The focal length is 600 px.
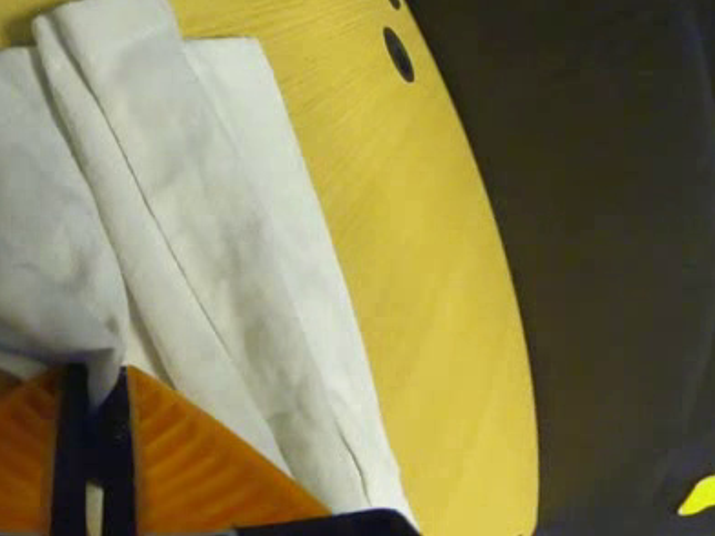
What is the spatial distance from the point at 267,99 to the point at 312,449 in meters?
0.162

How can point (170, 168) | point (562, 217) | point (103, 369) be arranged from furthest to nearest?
point (562, 217) → point (170, 168) → point (103, 369)

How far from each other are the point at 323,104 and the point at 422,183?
0.158 metres

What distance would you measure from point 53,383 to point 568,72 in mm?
569

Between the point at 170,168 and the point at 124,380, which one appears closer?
the point at 124,380

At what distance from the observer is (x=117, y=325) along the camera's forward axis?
0.137 metres

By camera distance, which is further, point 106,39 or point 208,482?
point 106,39

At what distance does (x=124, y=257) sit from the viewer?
0.143 m

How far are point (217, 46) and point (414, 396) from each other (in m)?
0.263

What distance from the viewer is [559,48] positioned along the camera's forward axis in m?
0.536

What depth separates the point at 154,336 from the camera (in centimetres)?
15.2

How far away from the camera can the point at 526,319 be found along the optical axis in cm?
75.5

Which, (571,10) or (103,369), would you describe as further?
(571,10)

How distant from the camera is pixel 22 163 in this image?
11.4 centimetres

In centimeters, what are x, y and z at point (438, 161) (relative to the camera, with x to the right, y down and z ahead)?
(7.4, -10.0, 51.2)

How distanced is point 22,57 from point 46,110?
1.7cm

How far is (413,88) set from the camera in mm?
495

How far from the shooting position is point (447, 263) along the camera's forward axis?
46.8 centimetres

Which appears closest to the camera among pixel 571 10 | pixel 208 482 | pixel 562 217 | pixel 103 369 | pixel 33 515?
pixel 33 515

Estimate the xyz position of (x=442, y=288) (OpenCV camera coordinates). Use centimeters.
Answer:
(6.5, 2.0, 44.3)

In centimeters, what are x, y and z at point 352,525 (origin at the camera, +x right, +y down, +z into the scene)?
(0.4, 4.2, 7.9)

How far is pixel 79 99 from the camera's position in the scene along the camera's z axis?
0.430 ft

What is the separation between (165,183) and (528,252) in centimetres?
60.5
